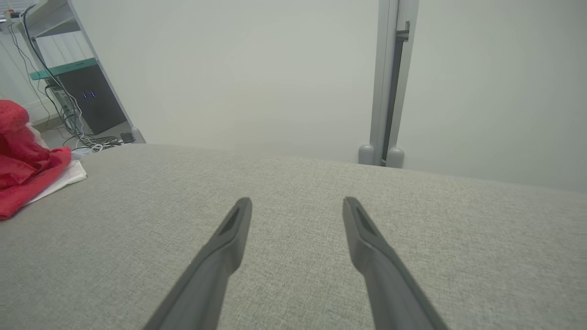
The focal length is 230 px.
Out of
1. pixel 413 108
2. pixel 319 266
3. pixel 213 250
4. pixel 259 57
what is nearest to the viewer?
pixel 213 250

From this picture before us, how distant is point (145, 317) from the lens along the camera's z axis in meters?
0.148

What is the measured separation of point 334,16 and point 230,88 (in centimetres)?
34.8

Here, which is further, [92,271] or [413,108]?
[413,108]

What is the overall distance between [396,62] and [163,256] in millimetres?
540

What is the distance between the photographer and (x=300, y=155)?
70.2 cm

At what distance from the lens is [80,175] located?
0.343 meters

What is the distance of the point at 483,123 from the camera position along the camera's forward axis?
45.6 centimetres

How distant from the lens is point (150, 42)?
68.5 centimetres

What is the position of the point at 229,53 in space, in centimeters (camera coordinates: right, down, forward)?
(-17.3, -35.3, 60.5)

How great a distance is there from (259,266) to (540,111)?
22.79 inches

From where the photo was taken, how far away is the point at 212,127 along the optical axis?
31.22 inches

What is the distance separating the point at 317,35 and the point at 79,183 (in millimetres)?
527

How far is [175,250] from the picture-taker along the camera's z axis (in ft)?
0.634

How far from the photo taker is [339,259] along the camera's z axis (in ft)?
0.552

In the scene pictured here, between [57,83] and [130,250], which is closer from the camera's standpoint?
[130,250]

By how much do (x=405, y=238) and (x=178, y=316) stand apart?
0.563 ft

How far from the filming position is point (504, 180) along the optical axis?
498 millimetres

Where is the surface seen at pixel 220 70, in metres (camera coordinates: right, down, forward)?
(-0.211, -0.327, 0.648)

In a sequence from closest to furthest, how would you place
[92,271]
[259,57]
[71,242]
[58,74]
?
[92,271] → [71,242] → [259,57] → [58,74]

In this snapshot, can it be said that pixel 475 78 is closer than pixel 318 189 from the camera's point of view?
No

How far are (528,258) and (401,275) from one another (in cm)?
16.4

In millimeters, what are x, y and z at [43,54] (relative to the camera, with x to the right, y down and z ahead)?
(-2387, -1245, 2008)
